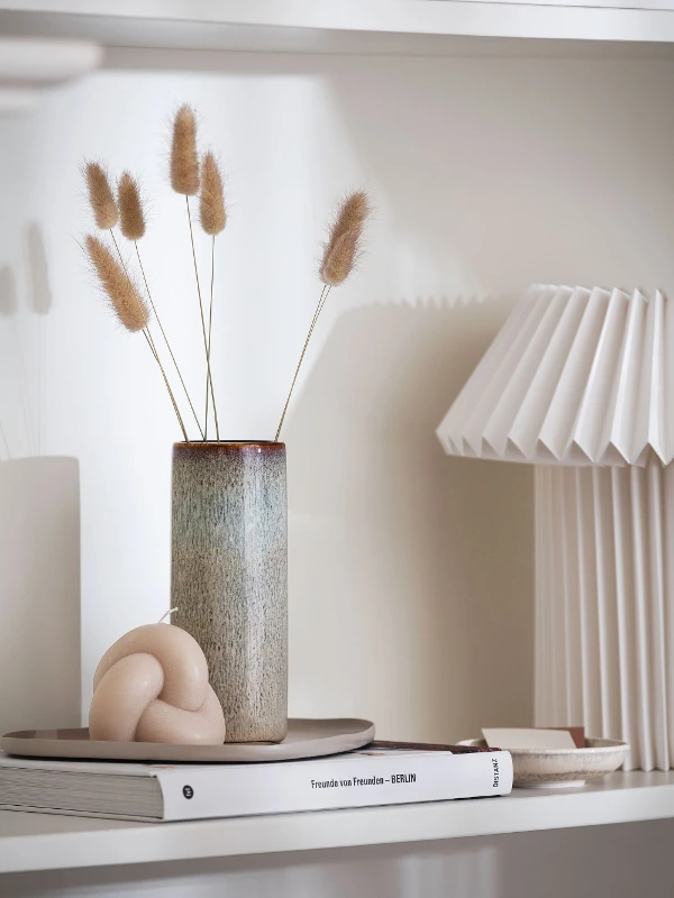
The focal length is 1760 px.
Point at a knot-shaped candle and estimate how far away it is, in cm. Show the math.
Position in the image: (155, 690)
Endpoints: (96, 670), (222, 714)
Span in pixels = √((222 - 96)² + (714 - 670)²) = 133 px
Real span ≈ 8.7 cm
Depth = focal length × real span / span in pixels = 1760 × 8.7 / 133 = 115.1 cm
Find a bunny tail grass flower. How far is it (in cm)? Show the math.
Position in the image: (189, 189)
Endpoints: (182, 106), (205, 438)
Span in pixels = √((205 - 182)² + (438 - 106)²) = 333 px
Real span ≈ 23.1 cm
Depth = focal length × real span / span in pixels = 1760 × 23.1 / 333 = 122.1 cm
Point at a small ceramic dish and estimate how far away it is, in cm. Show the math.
Position in the image: (564, 763)
Endpoints: (458, 743), (625, 757)
Span in pixels = √((625 - 458)² + (757 - 743)²) = 168 px
Real span ≈ 11.4 cm
Depth = focal length × real span / span in pixels = 1760 × 11.4 / 168 = 119.4 cm
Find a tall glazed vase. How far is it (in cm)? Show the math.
Position in the image: (234, 577)
Endpoints: (220, 442), (254, 741)
Span in pixels = √((254 - 220)² + (741 - 442)²) = 301 px
Real span ≈ 20.4 cm
Depth = focal length × real span / span in pixels = 1760 × 20.4 / 301 = 119.3 cm
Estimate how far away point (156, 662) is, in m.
1.138
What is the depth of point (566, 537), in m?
1.297
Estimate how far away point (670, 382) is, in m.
1.227
